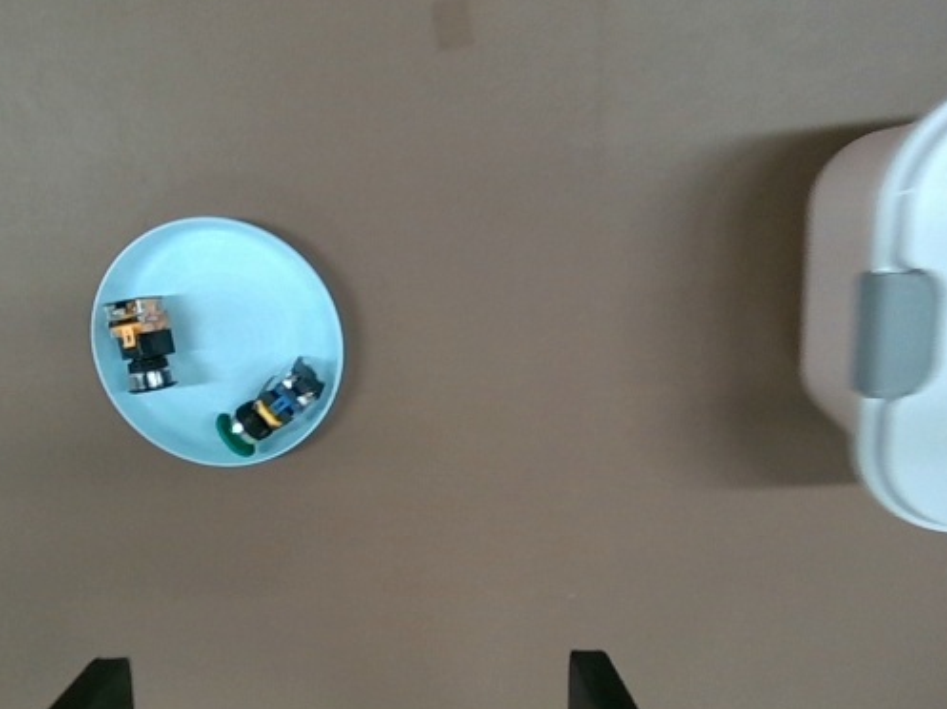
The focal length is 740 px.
Test: the light blue plate width greater than 400 millimeters? Write 1 for yes and 0 for no.
0
In this picture, how far from the camera is the light blue plate? Use a full sentence.
The depth of the light blue plate is 542 millimeters.
